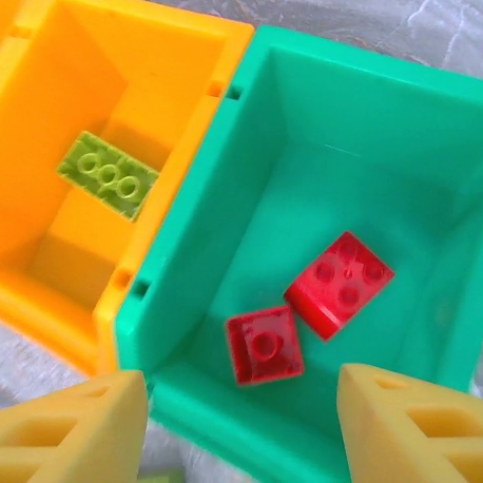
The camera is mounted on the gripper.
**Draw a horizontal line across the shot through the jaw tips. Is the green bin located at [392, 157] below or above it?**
above

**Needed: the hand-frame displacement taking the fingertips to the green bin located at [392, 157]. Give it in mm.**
right by 77 millimeters, up by 17 millimeters and forward by 131 millimeters

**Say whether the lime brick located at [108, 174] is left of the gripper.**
yes

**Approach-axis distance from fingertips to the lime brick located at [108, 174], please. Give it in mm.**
about 169 millimeters

